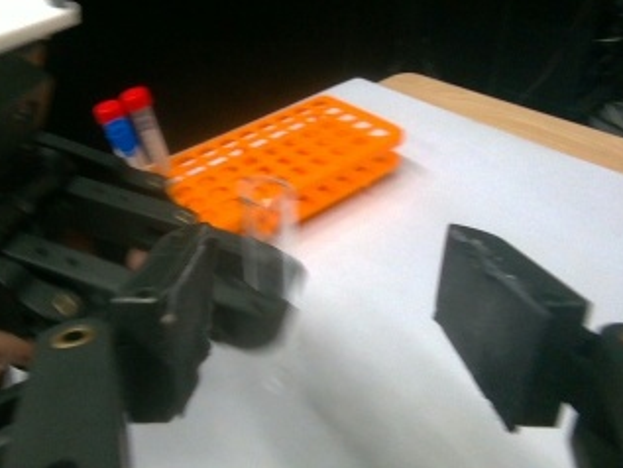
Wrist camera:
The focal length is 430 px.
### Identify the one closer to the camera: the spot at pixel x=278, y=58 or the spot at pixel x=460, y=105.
spot at pixel x=460, y=105

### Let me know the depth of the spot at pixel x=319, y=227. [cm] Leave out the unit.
37.6

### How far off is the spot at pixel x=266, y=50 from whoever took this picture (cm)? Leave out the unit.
117.2

